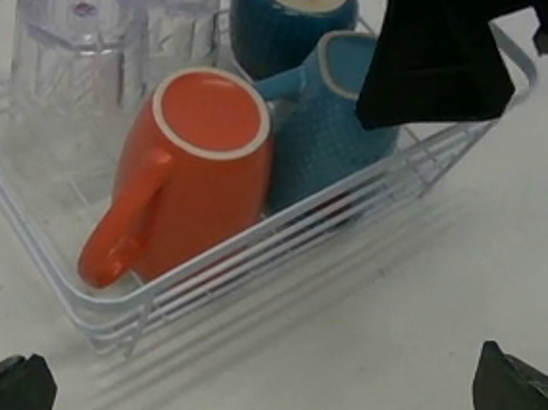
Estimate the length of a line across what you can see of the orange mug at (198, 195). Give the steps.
Actual size ≈ 7.5 cm
Edges: (119, 163), (258, 219)
Size in the image = sqrt((258 - 119)^2 + (219 - 163)^2) = 150 px
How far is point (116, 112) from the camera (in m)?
0.417
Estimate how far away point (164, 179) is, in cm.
34.5
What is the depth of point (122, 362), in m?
0.415
